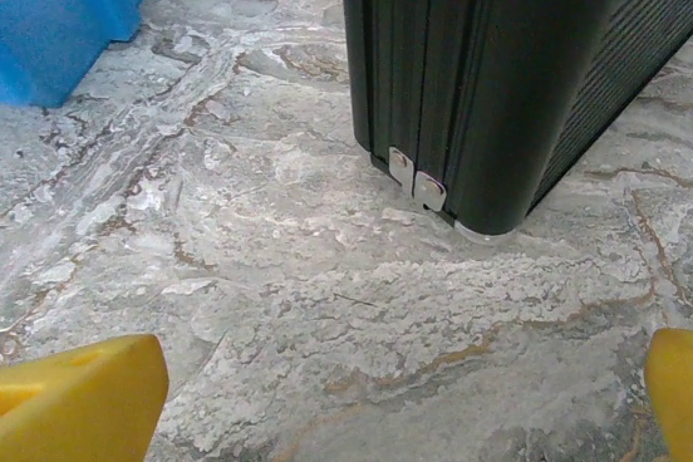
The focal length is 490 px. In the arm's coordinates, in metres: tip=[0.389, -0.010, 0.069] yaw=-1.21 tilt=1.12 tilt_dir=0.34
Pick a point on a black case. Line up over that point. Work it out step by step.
Black case: at (551, 32)
Going straight down, the gripper lands at: (402, 418)
Error right in the image ~ 0.025 m
Error up in the image ~ 0.043 m
Image right, in the arm's axes = (cos(yaw), sin(yaw)) = (cos(-1.21), sin(-1.21)) = (0.353, -0.936)
Image up, in the arm's axes = (-sin(yaw), cos(yaw)) = (0.936, 0.353)
Move = error right * image right + error up * image up = 0.025 * (0.353, -0.936) + 0.043 * (0.936, 0.353) = (0.049, -0.008) m
New position = tip + move = (0.389, -0.010) + (0.049, -0.008) = (0.438, -0.018) m
Length of the move = sqrt(0.049**2 + (-0.008)**2) = 0.050 m
Lined up to begin with (within 0.02 m)? 0.050 >= 0.02, so no
